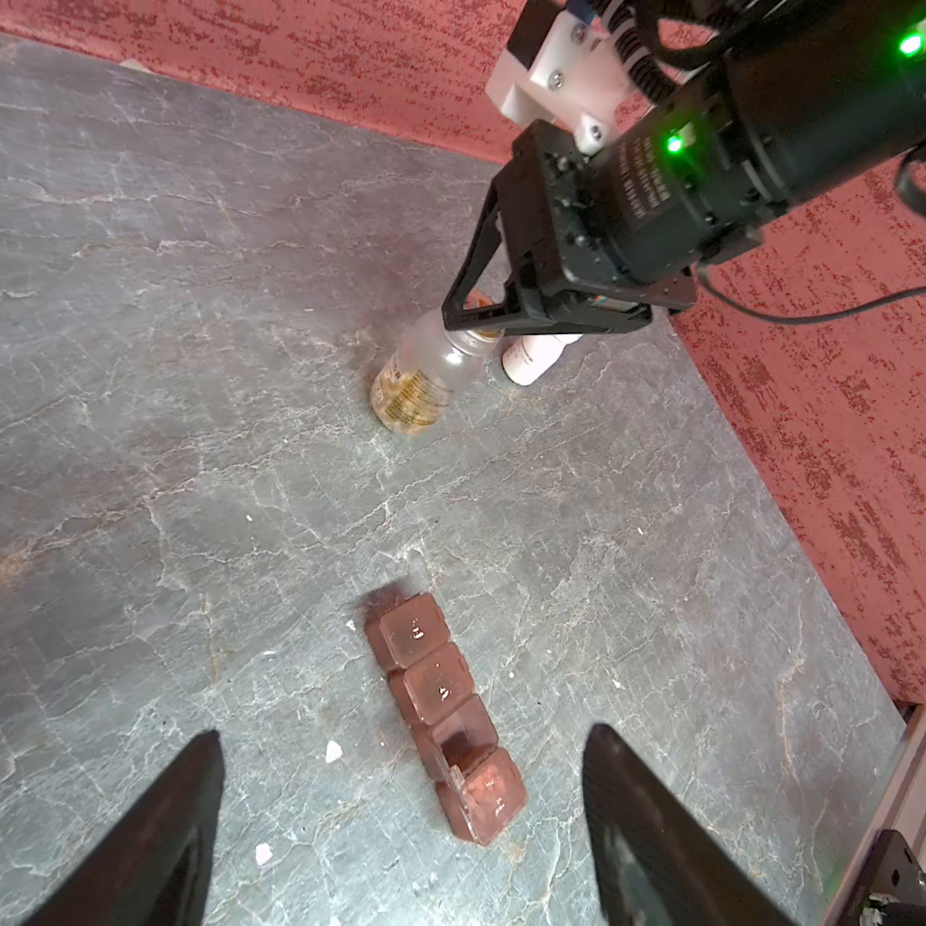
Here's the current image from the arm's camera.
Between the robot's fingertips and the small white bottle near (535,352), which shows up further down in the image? In the image, the robot's fingertips appear further down.
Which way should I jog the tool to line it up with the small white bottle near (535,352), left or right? It's right for the small white bottle near (535,352).
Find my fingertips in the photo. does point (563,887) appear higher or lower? In the photo, point (563,887) appears lower than the fingertips.
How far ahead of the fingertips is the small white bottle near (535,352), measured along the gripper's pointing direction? 36.5 cm along the approach axis.
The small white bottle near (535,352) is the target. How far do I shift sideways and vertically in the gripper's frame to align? You'd move 11.5 cm right and 3.2 cm down.
